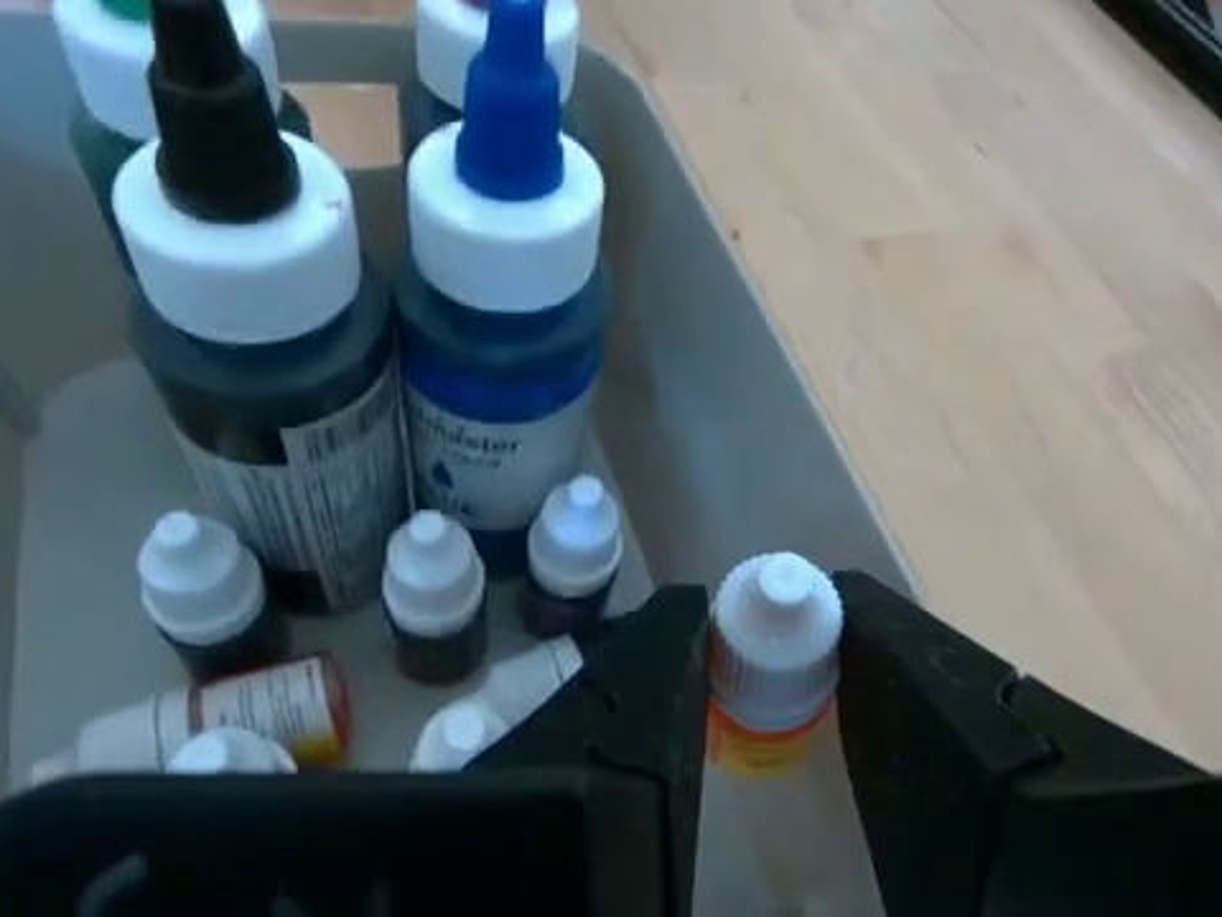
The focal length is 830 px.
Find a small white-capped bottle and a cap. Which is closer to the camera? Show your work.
Small white-capped bottle: at (434, 561), depth ≈ 13.6 cm
Cap: at (777, 610), depth ≈ 8.9 cm
Compare the depths: 8.9 < 13.6
Closer to the camera: cap
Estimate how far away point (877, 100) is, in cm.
34.6
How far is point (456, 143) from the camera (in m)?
0.109
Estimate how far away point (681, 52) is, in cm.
33.3
